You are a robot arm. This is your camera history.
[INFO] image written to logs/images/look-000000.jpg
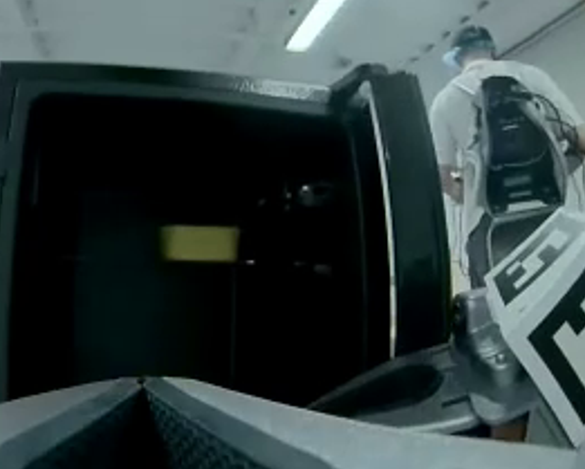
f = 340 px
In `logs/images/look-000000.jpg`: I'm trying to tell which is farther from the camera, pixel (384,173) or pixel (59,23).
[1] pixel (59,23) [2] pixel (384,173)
1

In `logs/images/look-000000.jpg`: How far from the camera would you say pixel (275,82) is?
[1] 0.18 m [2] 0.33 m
2

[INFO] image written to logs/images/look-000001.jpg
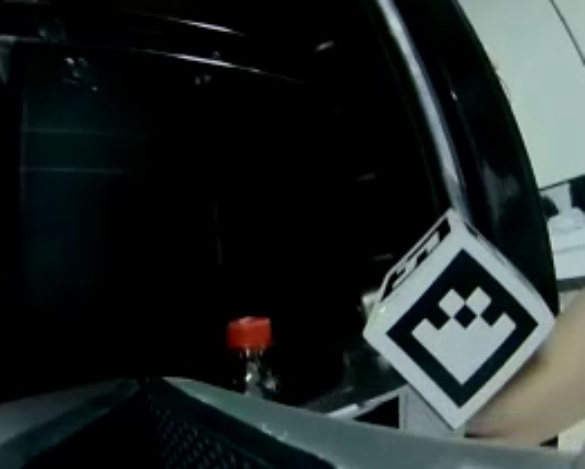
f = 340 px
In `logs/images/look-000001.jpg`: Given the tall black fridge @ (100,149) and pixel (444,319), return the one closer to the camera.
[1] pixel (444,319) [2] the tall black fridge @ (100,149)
1

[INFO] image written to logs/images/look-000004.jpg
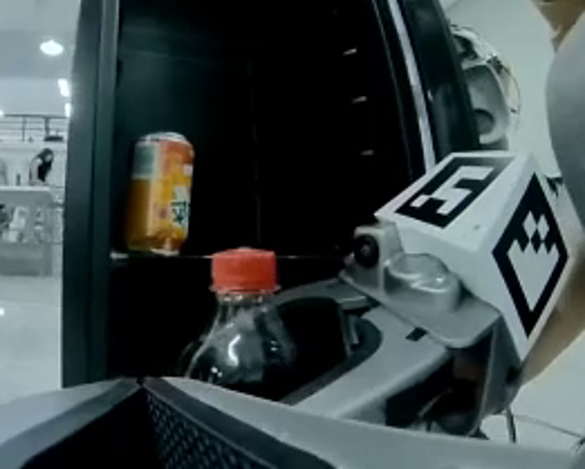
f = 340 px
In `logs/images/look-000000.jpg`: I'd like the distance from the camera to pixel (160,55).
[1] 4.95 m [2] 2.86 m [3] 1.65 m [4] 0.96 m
2

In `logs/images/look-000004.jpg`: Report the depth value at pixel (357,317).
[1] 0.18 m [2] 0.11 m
1

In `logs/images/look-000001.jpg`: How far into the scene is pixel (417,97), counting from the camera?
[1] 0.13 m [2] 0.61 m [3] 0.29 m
3

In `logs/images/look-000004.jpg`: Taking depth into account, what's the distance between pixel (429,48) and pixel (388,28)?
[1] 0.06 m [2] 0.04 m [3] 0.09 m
1

